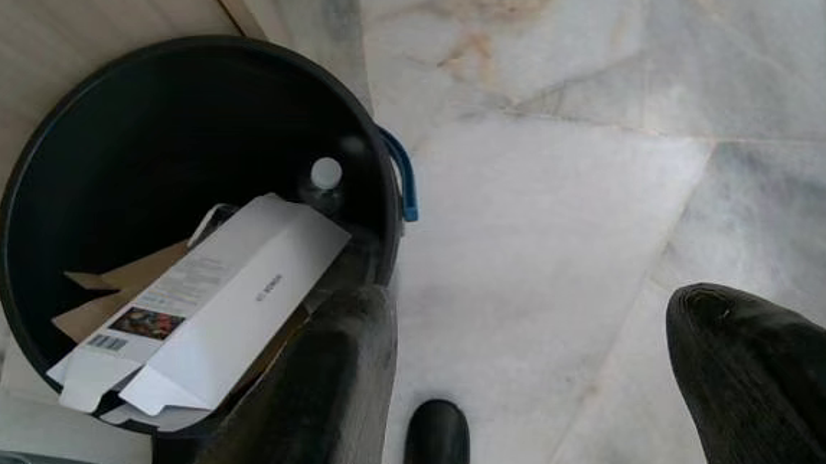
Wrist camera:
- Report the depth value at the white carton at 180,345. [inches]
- 17.7 in.
